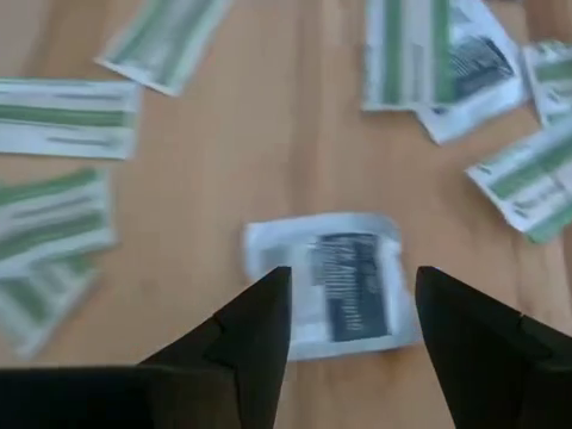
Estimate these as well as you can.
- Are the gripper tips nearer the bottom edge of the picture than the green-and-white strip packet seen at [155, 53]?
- Yes
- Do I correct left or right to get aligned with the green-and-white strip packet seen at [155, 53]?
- Left
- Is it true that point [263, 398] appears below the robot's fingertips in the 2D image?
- Yes
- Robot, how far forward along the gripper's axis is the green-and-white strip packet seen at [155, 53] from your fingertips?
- 3.1 in
